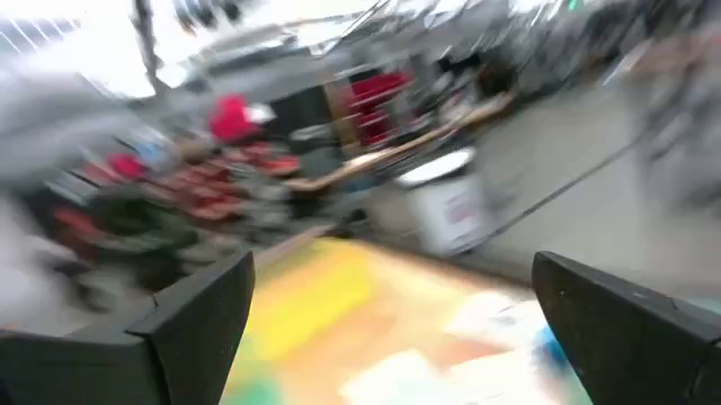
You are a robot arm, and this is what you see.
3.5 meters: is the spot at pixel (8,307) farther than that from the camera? no
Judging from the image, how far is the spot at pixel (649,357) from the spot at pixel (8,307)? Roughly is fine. 3.4 meters
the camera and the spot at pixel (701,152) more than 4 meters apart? no
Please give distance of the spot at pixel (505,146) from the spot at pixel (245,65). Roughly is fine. 3.3 meters
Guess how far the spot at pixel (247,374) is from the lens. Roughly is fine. 0.5 meters
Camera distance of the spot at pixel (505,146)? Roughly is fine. 3.8 meters
